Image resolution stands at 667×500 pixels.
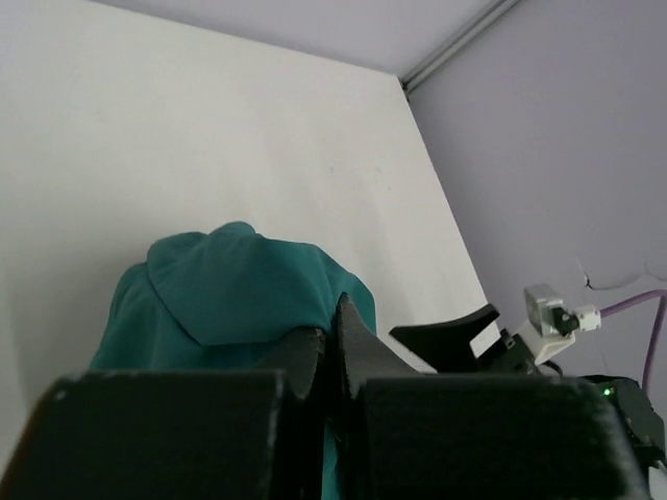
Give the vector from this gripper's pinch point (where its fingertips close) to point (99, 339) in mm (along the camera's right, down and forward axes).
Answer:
(-216, 61, 220)

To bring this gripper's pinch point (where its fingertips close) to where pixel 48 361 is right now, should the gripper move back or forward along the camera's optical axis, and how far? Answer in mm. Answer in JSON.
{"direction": "forward", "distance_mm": 191}

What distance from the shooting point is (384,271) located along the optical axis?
2.108 ft

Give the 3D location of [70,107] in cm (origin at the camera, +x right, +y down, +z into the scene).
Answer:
(-28.1, -15.3, 42.4)

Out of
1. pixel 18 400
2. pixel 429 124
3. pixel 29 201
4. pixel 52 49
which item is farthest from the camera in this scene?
pixel 429 124

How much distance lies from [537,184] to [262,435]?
2.776ft

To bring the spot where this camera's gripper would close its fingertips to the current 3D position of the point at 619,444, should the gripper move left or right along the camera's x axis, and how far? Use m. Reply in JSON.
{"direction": "right", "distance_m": 0.025}

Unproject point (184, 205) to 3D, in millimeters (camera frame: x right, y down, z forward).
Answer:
(-175, -55, 468)

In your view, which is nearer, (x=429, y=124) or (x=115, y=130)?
(x=115, y=130)

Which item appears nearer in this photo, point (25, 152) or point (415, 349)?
point (25, 152)

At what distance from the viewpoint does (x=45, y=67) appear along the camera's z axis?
1.381 feet

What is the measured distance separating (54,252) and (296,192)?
30.5 cm

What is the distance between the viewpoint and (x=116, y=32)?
1.596ft

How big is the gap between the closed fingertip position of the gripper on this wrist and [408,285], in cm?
53.3

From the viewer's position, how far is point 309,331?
0.107 meters

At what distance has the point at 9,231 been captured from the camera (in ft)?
1.163

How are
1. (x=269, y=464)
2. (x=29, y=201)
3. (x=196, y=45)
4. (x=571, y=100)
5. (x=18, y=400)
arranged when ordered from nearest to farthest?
1. (x=269, y=464)
2. (x=18, y=400)
3. (x=29, y=201)
4. (x=196, y=45)
5. (x=571, y=100)

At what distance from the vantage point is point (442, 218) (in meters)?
0.801

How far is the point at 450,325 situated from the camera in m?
0.466

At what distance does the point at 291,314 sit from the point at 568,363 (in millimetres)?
819

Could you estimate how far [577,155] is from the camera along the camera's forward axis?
715 millimetres

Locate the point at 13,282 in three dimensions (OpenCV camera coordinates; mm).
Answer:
(-277, 25, 344)

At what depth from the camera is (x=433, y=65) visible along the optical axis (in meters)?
0.872

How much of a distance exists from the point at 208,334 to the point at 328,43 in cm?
70.5

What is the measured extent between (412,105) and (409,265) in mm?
449

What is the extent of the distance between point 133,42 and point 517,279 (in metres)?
0.763

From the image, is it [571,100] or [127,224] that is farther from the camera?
[571,100]
